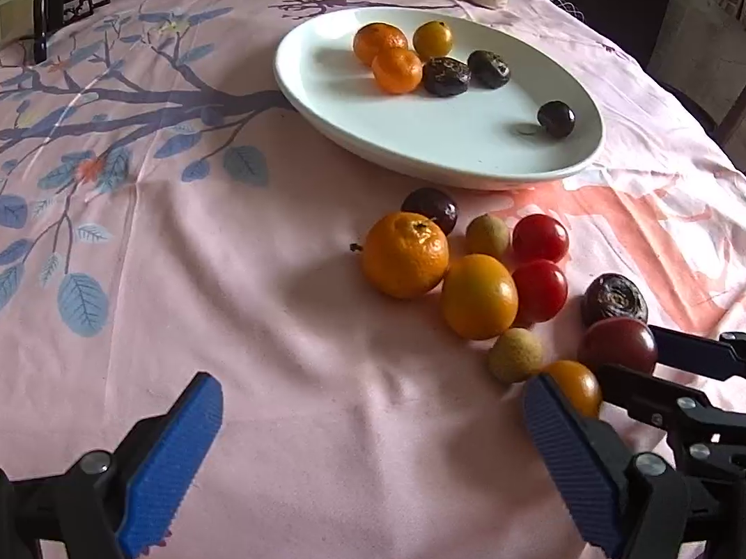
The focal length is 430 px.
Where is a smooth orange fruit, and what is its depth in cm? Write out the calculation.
Pixel: (404, 259)
Edges: (390, 295), (420, 214)
Size in pixels = √((420 - 390)² + (295 - 214)²) = 86 px
Actual size ≈ 3.8 cm
Depth = focal length · actual size / size in pixels = 430 · 3.8 / 86 = 19.0 cm
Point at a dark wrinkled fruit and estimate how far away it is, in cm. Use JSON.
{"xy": [446, 76], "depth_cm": 30.3}
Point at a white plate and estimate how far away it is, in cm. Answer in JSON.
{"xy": [473, 139], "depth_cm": 28.6}
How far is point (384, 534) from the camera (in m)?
0.134
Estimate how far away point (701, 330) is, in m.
0.212
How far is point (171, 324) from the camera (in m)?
0.180
